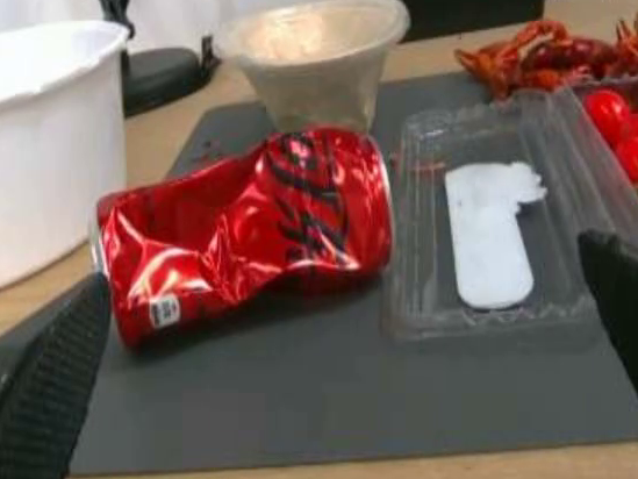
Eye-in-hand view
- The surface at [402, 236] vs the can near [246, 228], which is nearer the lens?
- Looks like the can near [246, 228].
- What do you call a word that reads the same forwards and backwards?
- It is called a palindrome.
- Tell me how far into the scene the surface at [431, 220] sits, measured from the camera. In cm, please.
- I'd say 32.4 cm.
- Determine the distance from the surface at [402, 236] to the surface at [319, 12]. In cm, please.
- My estimate is 27.0 cm.
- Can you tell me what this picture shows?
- Between two dark gripper fingers, a dented red can lies on a dark grey mat beside a clear plastic tray holding a white piece, with a white tub, a translucent cup and some red items around them.
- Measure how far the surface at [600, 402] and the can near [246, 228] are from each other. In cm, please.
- ~15.3 cm
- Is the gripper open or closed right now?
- It is open.
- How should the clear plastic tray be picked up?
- Grip it gently by its rim and keep it level, since it is thin and the white piece in it could slide out.
